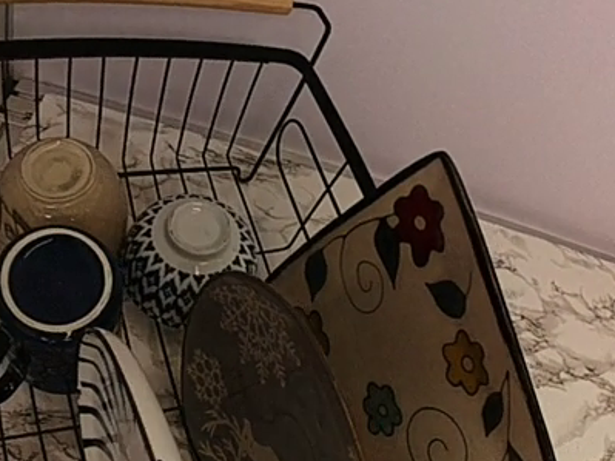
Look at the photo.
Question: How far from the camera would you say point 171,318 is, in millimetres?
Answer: 381 mm.

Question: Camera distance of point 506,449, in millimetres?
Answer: 234 mm.

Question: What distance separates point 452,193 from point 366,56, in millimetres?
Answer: 277 mm.

